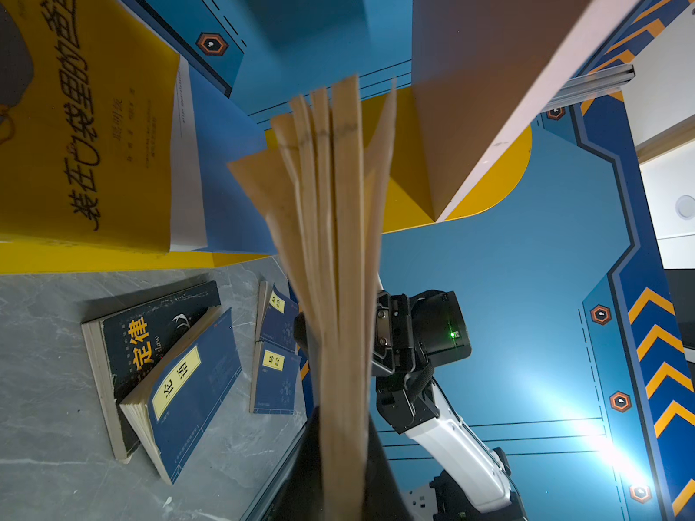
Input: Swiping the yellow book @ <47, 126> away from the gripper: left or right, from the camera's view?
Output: left
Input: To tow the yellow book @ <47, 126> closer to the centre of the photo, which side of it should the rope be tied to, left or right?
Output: right
